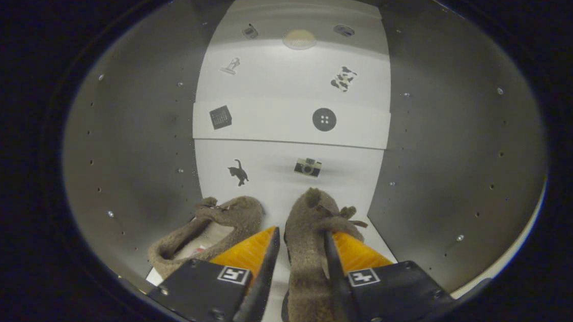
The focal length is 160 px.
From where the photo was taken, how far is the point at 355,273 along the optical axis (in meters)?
0.061

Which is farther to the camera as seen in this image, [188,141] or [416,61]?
[188,141]

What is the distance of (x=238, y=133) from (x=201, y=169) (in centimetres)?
10.7

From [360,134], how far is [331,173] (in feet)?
0.295

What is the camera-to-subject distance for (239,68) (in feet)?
0.746

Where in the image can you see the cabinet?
(455, 146)

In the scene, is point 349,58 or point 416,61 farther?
point 349,58

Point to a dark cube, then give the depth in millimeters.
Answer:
[220, 117], 248 millimeters

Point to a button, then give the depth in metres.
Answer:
(324, 119), 0.242 metres

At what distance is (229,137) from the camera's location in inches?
10.05

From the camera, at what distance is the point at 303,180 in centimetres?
26.6

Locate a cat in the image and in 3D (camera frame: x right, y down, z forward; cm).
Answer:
(238, 172), at (-8.1, 2.2, 26.8)

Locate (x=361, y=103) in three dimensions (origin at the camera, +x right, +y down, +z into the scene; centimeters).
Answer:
(11.9, -10.9, 23.2)

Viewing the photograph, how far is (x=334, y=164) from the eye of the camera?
10.15 inches

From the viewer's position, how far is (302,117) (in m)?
0.243

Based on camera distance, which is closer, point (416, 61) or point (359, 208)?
point (416, 61)

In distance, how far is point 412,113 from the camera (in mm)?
170

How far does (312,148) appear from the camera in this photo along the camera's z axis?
253 millimetres

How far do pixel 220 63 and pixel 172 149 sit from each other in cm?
18.6

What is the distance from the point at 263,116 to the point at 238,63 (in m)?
0.126

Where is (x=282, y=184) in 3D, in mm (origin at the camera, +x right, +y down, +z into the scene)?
(-8, 44, 269)
